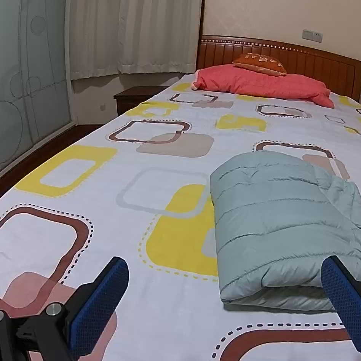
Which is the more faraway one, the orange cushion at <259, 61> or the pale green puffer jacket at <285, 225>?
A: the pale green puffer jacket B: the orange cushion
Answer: B
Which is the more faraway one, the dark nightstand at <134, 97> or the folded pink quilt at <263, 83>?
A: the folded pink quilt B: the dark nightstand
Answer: B
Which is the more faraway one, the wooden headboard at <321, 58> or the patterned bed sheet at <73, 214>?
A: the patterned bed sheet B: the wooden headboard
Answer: B
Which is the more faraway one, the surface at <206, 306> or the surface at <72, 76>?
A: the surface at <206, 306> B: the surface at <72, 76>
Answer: B
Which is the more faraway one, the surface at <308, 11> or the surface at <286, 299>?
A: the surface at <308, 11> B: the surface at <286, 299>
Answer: A
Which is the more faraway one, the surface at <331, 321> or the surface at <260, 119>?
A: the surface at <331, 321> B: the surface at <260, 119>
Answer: B
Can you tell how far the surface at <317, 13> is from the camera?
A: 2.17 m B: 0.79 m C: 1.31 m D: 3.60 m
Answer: C
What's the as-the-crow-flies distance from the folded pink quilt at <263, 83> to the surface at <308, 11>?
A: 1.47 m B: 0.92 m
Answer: B
